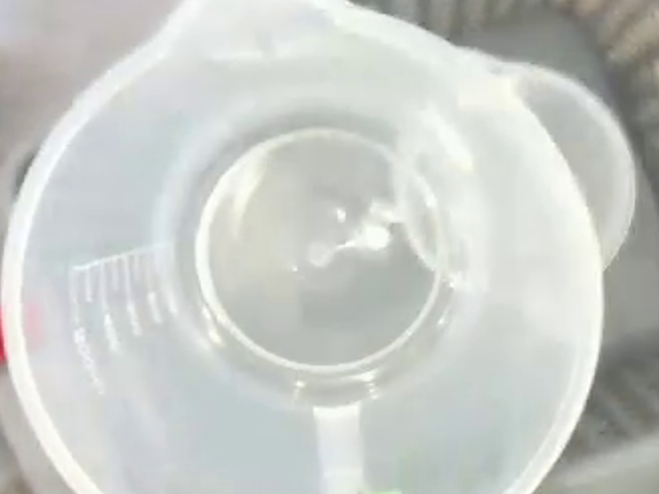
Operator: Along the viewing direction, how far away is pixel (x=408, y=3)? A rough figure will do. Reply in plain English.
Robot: Roughly 31 cm from the viewpoint.
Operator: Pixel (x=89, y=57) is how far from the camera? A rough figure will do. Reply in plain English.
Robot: Pixel (x=89, y=57) sits about 139 cm away.
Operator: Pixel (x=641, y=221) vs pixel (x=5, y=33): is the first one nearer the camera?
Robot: yes
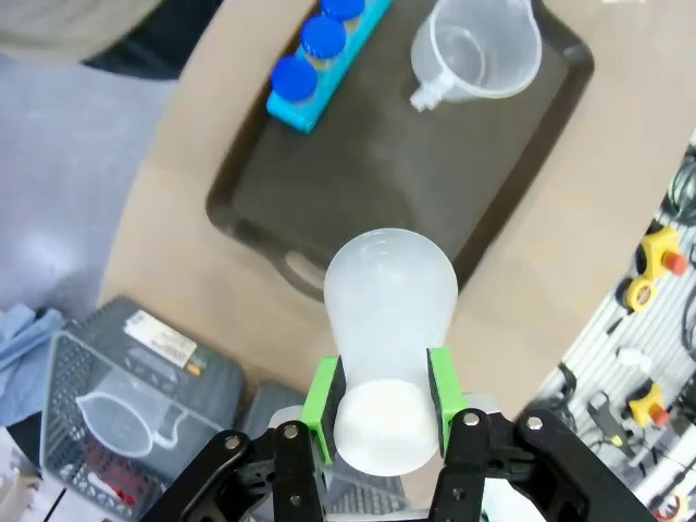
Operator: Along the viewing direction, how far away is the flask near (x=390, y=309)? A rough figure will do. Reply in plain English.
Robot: Roughly 17 cm from the viewpoint.
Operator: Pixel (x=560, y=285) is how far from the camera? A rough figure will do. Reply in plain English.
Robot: Pixel (x=560, y=285) sits about 46 cm away.
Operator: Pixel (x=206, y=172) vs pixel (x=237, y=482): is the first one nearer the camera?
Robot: no
